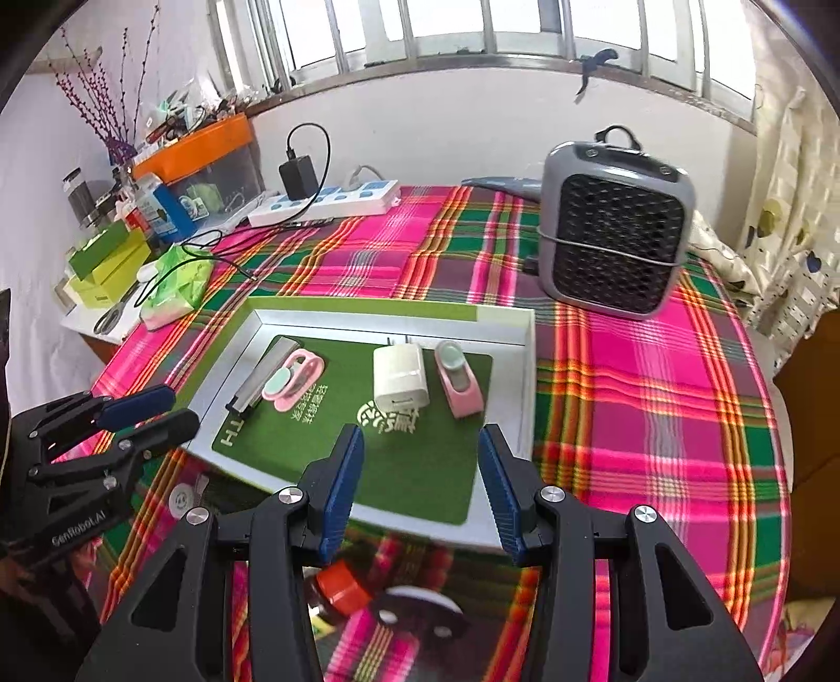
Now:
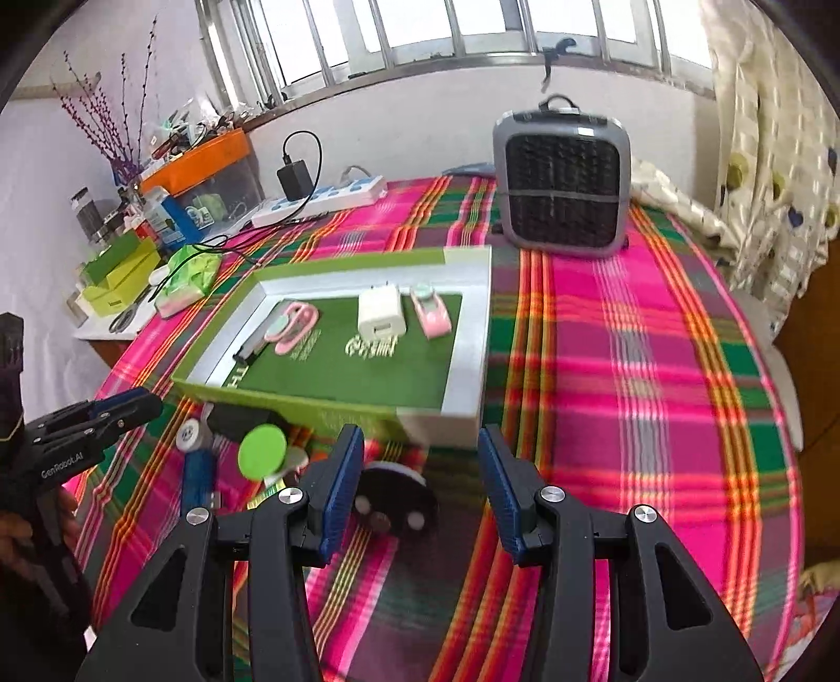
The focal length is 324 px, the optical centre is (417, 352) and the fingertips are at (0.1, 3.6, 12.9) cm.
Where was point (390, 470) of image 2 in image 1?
[418, 598]
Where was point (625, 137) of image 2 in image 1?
[691, 193]
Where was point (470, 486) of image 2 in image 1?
[497, 593]
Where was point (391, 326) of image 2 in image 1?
[413, 400]
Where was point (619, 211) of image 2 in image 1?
[672, 274]
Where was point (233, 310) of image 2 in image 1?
[226, 344]
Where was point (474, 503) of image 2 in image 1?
[500, 611]
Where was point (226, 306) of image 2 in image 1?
[218, 336]
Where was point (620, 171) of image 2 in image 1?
[682, 232]
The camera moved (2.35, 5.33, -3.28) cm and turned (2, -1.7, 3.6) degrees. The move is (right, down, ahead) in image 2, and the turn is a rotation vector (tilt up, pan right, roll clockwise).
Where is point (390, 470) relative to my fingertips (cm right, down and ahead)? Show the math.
Match in image 1: (418, 598)
Lens distortion: too large to triangulate
Depth ≈ 13.3 cm
Right of the camera ≈ -1.2 cm
Down from the camera ≈ 5.1 cm
Offset = (right, down, depth) - fingertips = (-1.2, 5.1, 13.3) - (0.1, 3.6, 12.9) = (-1.3, 1.5, 0.4) cm
Between the fingers? maybe
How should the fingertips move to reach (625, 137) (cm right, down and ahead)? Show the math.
Match in image 1: (691, 193)
Lens distortion: too large to triangulate
Depth ≈ 16.8 cm
Right of the camera ≈ 15.9 cm
Down from the camera ≈ -16.6 cm
Offset = (right, down, depth) - fingertips = (15.9, -16.6, 16.8) - (0.1, 3.6, 12.9) = (15.8, -20.2, 3.9) cm
Between the fingers? no
